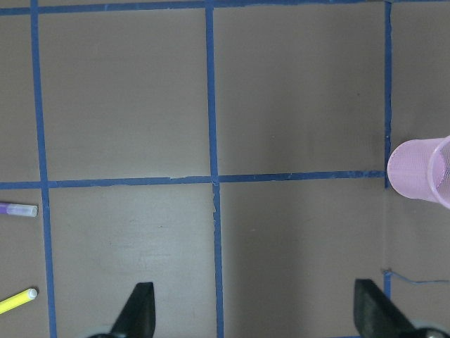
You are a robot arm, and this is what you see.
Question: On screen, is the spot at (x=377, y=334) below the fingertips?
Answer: yes

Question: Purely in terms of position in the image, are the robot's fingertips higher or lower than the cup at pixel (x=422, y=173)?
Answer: lower

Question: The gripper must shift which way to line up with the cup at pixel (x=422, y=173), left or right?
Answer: right

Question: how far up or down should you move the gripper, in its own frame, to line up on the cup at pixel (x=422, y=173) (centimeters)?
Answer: 2.9 centimetres up

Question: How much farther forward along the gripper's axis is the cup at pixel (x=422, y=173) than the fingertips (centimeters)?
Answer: 22.0 centimetres

